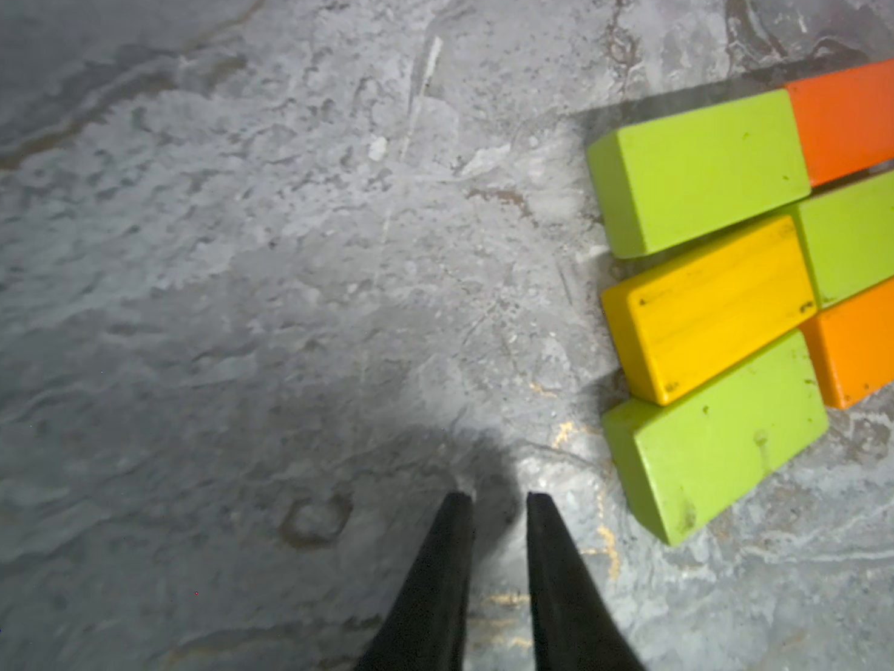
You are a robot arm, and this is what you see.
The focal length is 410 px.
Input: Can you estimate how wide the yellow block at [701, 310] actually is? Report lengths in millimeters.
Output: 29mm
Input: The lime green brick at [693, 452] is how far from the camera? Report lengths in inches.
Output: 3.8in
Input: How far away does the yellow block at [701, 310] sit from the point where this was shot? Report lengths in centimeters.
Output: 10.2cm
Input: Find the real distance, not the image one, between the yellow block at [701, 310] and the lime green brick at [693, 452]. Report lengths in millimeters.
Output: 32mm
